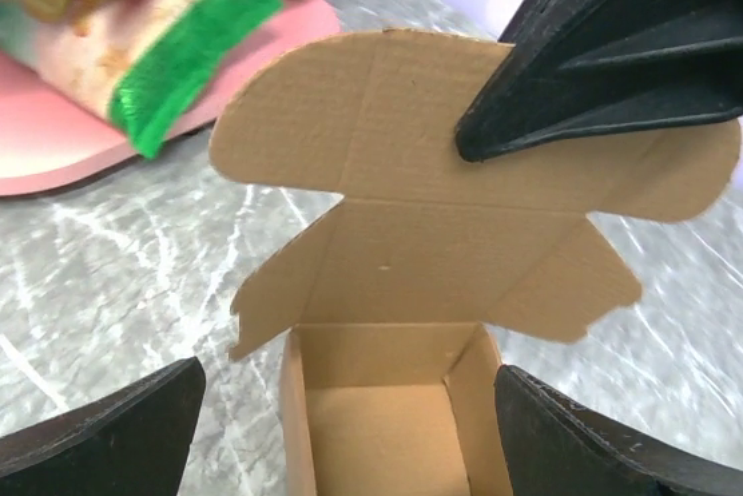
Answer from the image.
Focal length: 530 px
jaw tips to the paper box at 438,246 forward along the gripper's pointing direction - 7.1 cm
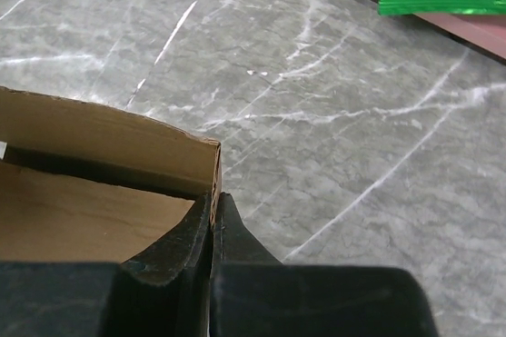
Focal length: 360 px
jaw tips to the box at 92,182 forward along the gripper's pointing direction - 1.2 cm
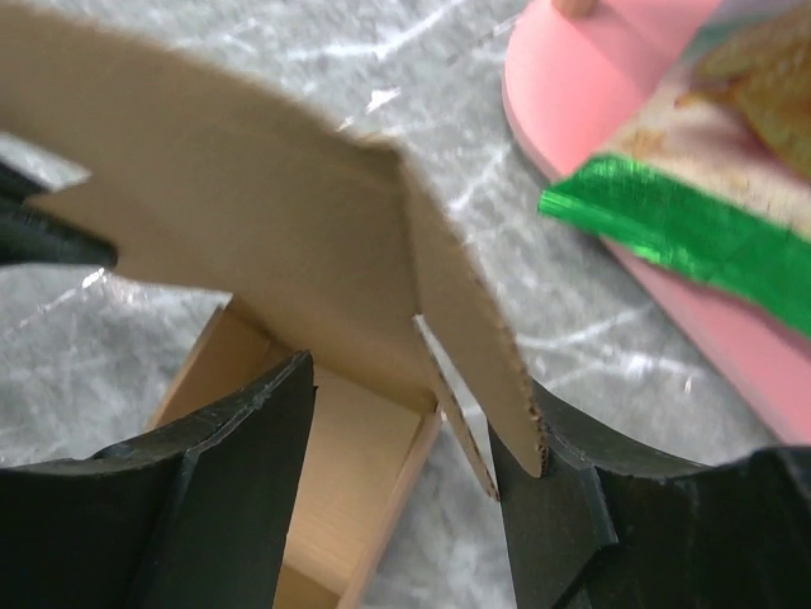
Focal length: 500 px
jaw tips to the paper box at 221,187 forward along the gripper's pointing direction - 1.5 cm
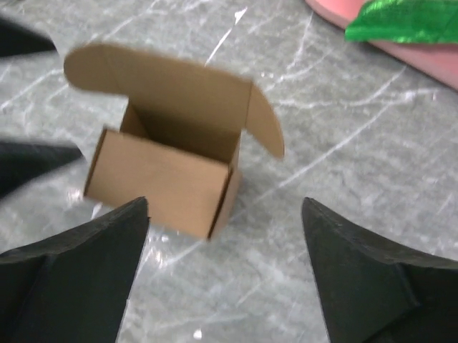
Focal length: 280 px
jaw tips to the box at 172,153 forward along the gripper's pointing direction - 7.2 cm
